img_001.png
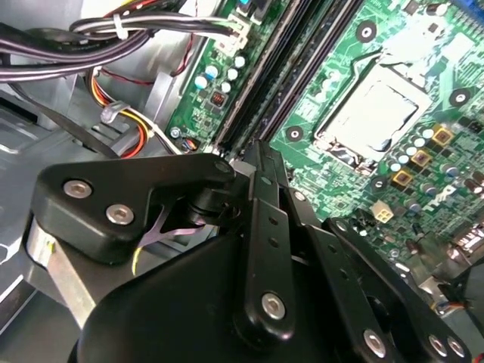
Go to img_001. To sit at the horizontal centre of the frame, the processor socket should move left.
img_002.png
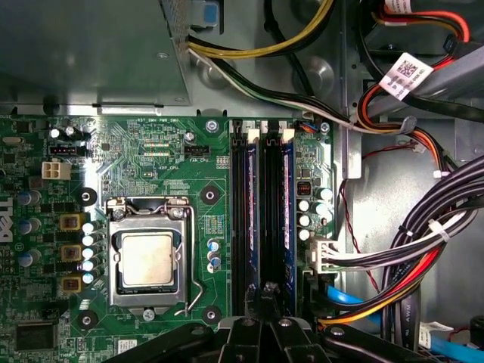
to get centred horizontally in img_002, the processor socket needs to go right.
